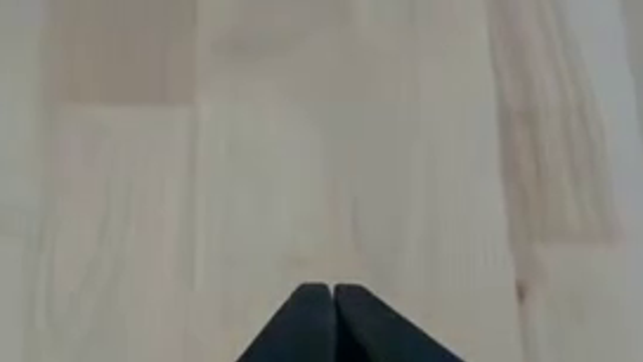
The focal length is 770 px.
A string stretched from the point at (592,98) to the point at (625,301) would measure 0.07 m.
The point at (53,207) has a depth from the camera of 0.21 m.
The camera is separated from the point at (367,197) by 0.23 m.
